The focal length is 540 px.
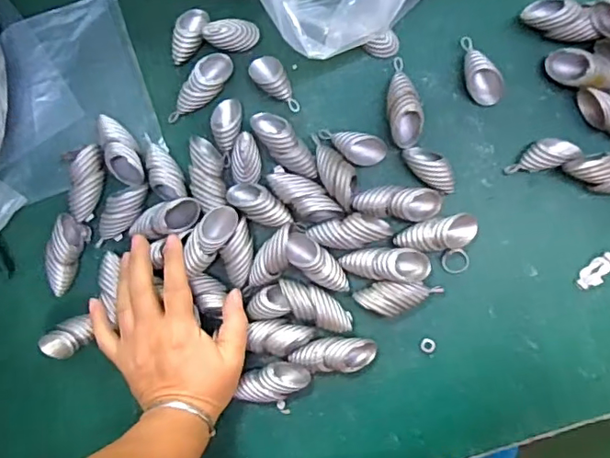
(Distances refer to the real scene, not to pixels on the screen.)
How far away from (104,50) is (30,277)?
0.209 meters

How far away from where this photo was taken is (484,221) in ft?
1.439

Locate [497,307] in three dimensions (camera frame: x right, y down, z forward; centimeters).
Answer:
(15.2, 6.2, 43.7)

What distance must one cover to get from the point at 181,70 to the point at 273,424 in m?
0.310

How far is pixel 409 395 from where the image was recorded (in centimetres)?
43.9

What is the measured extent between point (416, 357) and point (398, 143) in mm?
172

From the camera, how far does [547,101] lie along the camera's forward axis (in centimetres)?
44.2

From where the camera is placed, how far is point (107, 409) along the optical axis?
1.428 feet

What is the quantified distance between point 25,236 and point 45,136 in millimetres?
90

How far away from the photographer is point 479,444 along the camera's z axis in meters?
0.438

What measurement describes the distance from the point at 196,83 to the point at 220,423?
0.282 metres

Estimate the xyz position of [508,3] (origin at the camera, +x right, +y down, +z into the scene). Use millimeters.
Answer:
(166, -185, 453)

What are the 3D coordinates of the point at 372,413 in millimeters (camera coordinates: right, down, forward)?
(55, 150, 442)

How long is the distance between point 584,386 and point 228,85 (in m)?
0.371

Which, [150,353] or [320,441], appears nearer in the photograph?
[150,353]

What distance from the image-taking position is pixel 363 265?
425 millimetres

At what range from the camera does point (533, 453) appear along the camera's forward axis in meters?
1.140

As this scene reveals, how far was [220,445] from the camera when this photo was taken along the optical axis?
44.5 centimetres

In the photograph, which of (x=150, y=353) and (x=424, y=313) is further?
(x=424, y=313)

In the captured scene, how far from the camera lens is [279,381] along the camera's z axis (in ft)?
1.407
